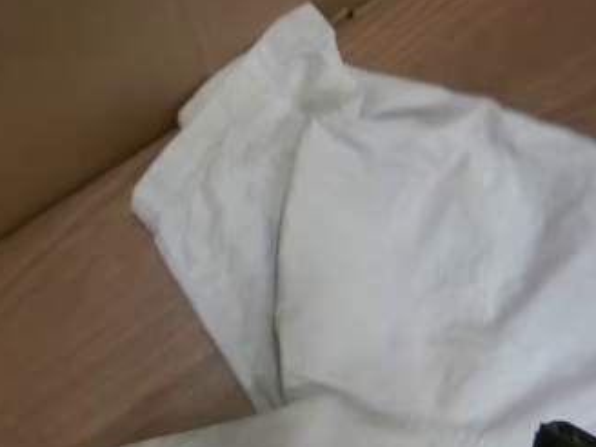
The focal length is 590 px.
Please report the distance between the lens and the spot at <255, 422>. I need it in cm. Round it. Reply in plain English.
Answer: The spot at <255, 422> sits 39 cm from the camera.
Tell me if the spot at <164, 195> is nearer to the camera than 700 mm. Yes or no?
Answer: yes
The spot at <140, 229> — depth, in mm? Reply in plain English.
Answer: The spot at <140, 229> has a depth from the camera of 436 mm.
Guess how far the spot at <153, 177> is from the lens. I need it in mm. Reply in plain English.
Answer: From the lens, the spot at <153, 177> is about 450 mm away.
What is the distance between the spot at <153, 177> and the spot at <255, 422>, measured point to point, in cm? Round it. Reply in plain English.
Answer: Measured point to point, the spot at <153, 177> and the spot at <255, 422> are 20 cm apart.
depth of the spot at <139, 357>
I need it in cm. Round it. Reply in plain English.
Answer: The camera sees the spot at <139, 357> at a depth of 40 cm.
